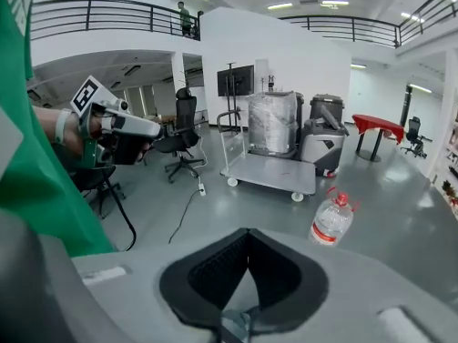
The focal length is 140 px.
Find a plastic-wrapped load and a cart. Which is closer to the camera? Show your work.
Plastic-wrapped load: pixel (272, 125), depth ≈ 186.3 cm
Cart: pixel (293, 176), depth ≈ 152.3 cm
Comparison: 152.3 < 186.3
Closer: cart
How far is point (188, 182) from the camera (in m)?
1.798
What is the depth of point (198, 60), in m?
4.439
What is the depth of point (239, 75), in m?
3.008
